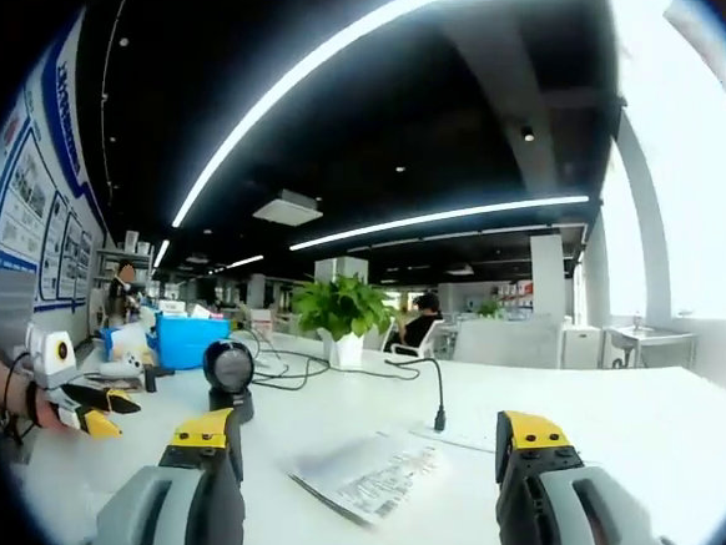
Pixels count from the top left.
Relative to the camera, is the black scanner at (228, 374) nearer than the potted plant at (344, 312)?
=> yes
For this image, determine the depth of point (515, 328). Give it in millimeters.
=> about 907 millimeters
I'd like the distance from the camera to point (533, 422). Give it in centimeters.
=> about 7.2 centimeters
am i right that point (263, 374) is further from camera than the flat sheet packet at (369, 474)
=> yes
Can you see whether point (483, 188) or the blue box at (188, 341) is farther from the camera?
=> point (483, 188)
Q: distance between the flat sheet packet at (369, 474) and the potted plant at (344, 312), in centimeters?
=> about 61.2 centimeters
